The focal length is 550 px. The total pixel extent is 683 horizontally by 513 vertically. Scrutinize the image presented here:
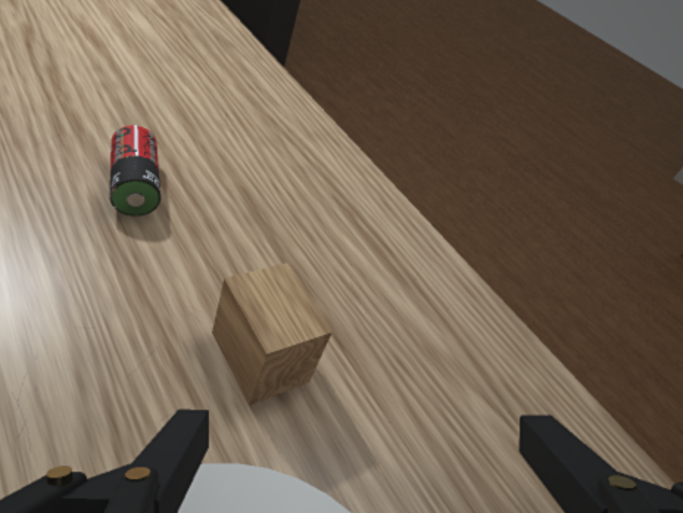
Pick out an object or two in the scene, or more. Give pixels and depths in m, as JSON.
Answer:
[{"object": "battery", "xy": [134, 171], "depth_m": 0.283}, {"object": "block", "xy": [270, 332], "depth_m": 0.221}]

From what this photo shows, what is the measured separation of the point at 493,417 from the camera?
27.4 centimetres

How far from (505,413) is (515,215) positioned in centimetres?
200.8

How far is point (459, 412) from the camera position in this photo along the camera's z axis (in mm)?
270

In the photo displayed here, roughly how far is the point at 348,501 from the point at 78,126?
0.270m

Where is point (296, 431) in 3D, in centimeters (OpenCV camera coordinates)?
(-1.9, 7.4, 23.8)

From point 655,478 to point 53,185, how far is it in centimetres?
34.3

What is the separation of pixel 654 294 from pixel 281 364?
7.172ft

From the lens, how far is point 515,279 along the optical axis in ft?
6.218

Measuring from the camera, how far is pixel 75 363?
228 millimetres

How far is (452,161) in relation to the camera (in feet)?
7.681

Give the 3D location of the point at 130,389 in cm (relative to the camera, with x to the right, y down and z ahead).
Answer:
(-8.8, 5.5, 22.7)

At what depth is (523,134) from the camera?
8.952 feet

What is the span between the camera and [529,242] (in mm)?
2076

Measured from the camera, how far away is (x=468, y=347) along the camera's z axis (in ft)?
0.992
